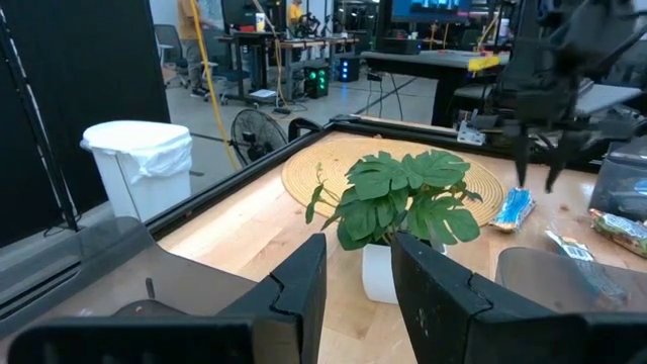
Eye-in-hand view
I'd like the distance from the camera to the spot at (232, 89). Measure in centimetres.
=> 442.6
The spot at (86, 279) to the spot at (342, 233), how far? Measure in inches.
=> 7.8
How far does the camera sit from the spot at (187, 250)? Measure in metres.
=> 0.362
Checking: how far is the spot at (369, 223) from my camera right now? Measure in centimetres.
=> 23.0
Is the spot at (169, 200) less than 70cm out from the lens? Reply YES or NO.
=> NO
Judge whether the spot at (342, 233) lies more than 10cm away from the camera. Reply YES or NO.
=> YES
